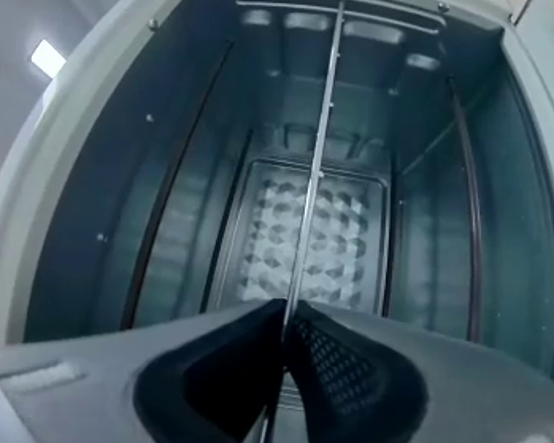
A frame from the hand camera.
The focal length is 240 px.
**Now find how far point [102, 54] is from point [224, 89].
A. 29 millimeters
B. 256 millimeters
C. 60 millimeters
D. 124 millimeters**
D

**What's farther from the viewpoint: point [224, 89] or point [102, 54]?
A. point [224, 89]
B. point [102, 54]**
A

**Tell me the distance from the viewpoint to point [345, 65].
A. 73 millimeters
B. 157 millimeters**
B

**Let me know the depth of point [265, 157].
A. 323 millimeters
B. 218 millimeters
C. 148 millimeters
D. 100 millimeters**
A

